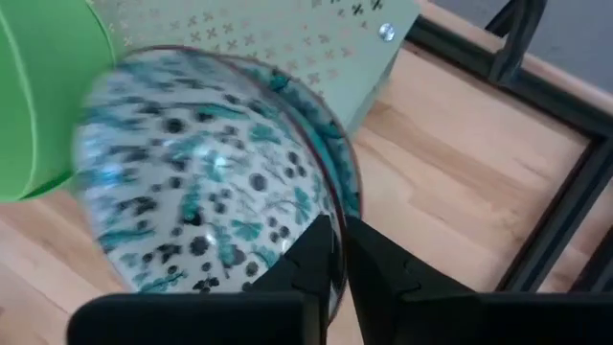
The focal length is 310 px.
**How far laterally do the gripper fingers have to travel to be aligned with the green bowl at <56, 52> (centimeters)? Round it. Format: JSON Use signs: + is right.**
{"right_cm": -12}

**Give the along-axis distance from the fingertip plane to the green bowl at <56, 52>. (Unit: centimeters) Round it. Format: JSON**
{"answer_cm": 5}

